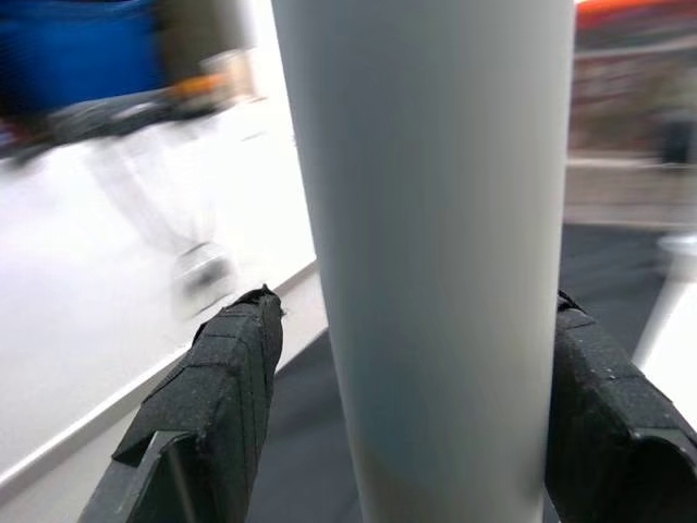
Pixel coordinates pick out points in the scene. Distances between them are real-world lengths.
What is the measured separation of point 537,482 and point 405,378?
3.3 centimetres

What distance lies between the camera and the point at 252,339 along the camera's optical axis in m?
0.081

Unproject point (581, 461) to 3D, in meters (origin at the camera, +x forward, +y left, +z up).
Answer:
(0.068, -0.036, -0.031)

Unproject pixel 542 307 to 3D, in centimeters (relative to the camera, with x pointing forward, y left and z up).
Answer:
(6.1, -2.6, -0.7)

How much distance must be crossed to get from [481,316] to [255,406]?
1.70 inches

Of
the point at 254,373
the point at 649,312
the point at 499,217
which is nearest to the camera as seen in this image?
the point at 499,217

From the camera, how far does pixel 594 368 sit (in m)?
0.068

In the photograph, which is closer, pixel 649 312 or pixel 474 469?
pixel 474 469

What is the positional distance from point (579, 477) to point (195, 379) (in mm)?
61

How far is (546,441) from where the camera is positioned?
0.241ft

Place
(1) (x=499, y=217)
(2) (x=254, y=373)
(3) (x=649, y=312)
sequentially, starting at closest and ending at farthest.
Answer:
(1) (x=499, y=217)
(2) (x=254, y=373)
(3) (x=649, y=312)

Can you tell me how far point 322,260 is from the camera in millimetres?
65

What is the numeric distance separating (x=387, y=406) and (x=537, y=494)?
33 mm

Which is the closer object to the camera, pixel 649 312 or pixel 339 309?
pixel 339 309

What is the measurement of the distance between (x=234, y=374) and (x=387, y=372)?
25 millimetres

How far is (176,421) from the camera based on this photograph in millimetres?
61

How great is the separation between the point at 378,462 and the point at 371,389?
1.6 cm

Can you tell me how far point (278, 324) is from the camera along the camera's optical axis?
0.100 metres

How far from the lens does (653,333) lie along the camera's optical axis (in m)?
0.418

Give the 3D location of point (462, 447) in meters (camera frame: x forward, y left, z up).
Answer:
(0.065, -0.017, -0.028)

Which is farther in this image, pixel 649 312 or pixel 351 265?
pixel 649 312

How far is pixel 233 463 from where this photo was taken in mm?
67

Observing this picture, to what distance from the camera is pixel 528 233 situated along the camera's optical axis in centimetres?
5.6
